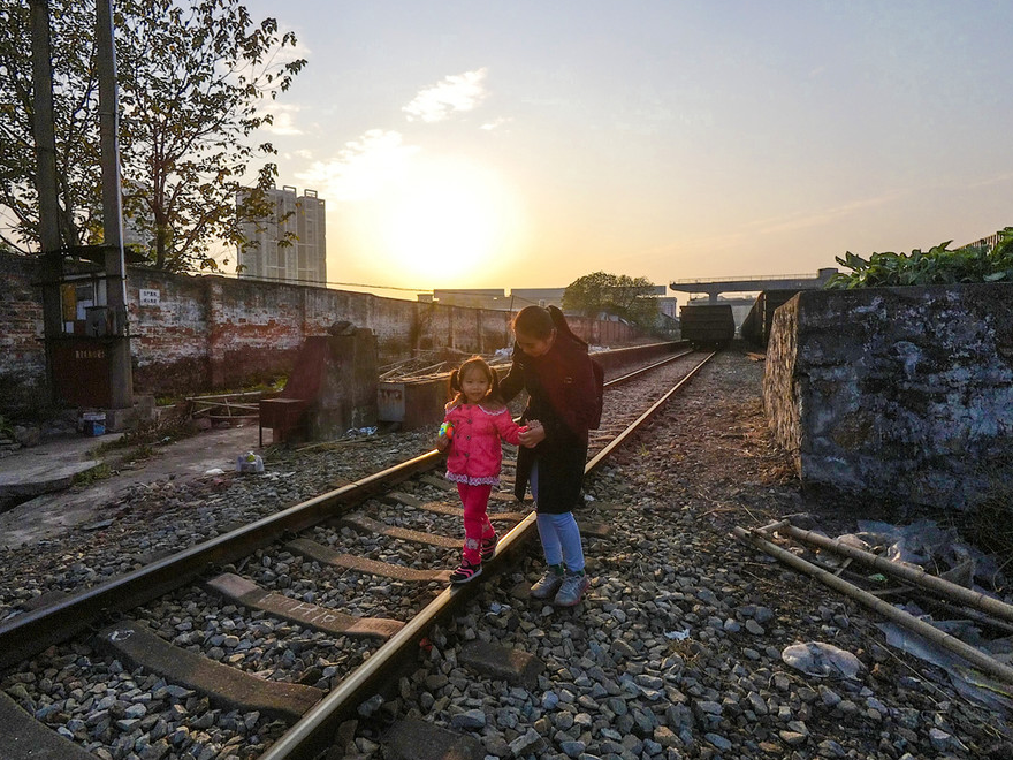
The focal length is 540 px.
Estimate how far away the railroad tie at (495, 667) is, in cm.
227.3
